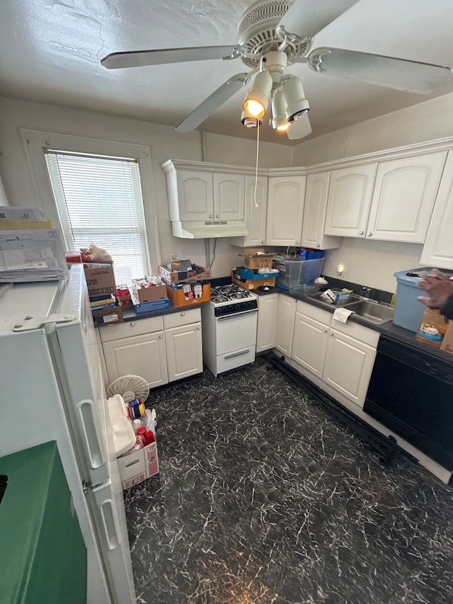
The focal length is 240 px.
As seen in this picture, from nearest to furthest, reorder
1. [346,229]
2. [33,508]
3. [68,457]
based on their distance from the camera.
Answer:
[33,508] → [68,457] → [346,229]

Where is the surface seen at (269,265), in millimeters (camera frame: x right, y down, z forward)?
(489, -421, 2762)

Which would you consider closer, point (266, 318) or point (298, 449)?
point (298, 449)

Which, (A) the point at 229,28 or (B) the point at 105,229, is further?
(B) the point at 105,229

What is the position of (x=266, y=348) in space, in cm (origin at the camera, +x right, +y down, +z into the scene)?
(49, 57, 293)

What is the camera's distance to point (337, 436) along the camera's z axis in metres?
1.95

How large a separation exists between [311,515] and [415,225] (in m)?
2.09

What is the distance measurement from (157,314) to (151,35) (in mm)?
1745

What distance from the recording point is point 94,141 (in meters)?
2.06

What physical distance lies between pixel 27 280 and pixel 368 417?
246 centimetres

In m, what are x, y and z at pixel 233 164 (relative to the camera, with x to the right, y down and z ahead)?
(0.07, -1.52, 2.67)

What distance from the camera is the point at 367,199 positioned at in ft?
6.82

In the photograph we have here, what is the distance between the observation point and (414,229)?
5.98 feet

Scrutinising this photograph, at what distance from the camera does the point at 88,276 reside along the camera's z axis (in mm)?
1806

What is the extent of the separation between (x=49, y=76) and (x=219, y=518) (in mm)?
2865

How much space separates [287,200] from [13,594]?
9.57 feet

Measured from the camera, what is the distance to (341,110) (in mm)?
2033

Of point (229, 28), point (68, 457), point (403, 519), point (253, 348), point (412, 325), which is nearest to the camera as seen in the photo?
point (68, 457)

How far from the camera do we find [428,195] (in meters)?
1.72

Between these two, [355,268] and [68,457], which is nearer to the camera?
[68,457]

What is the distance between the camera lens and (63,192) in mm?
2051

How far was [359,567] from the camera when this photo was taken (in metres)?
1.23

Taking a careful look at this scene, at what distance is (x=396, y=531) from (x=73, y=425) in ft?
6.02
